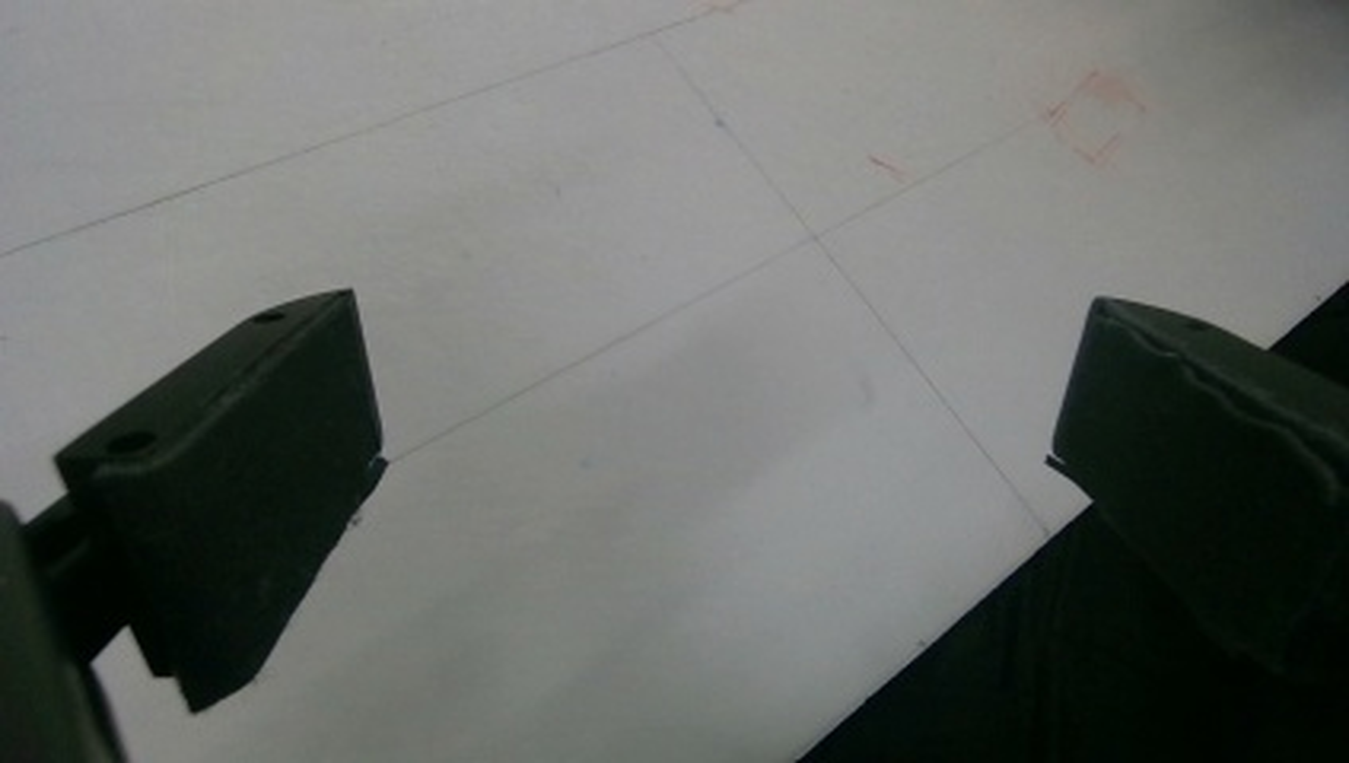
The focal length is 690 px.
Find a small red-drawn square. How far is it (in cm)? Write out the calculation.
Location: (1096, 116)
Edge pixels: (1072, 89), (1119, 136)
Span in the image = √((1119 - 1072)² + (136 - 89)²) = 66 px
Real span ≈ 2.5 cm
Distance from the camera = focal length × real span / span in the image = 690 × 2.5 / 66 = 26.1 cm
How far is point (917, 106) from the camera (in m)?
0.24
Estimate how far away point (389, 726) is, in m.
0.14
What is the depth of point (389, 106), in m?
0.20
